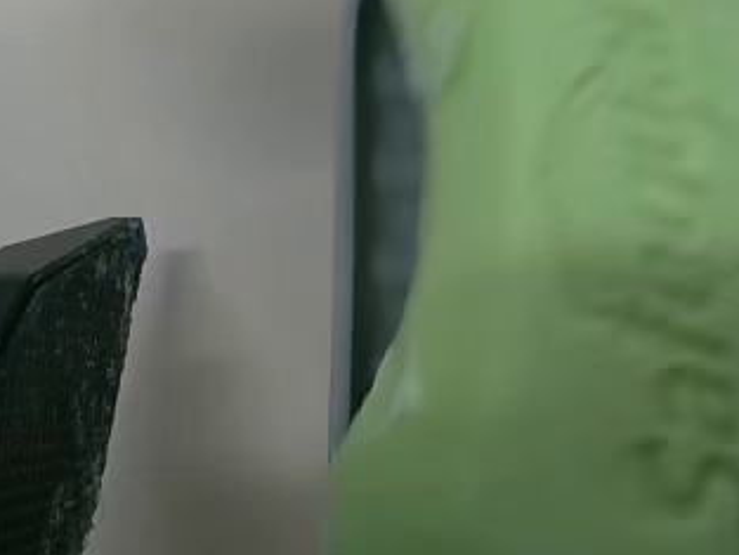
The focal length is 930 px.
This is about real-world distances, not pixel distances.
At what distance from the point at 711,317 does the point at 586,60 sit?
0.025 m

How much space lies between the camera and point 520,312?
7.6 cm

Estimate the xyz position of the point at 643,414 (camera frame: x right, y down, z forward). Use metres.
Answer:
(0.022, 0.011, 0.074)

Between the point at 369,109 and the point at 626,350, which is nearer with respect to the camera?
the point at 626,350

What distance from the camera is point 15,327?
70 mm

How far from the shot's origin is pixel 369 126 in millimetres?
107

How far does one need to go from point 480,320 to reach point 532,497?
0.014m

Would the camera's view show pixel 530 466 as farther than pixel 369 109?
No

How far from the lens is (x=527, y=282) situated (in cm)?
7.7

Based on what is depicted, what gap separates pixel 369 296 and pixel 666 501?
4.0 cm

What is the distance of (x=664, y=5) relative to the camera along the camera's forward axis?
84 millimetres

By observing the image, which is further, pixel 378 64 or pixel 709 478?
pixel 378 64

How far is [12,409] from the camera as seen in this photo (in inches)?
2.69

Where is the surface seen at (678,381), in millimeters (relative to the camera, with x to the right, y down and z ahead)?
(25, 8, 75)

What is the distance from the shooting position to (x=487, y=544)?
7.3 cm

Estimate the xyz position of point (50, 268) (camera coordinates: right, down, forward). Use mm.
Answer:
(-27, -1, 78)

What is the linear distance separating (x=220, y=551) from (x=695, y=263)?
54 mm

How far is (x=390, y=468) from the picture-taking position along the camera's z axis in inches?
3.02

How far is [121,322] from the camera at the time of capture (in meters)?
0.093
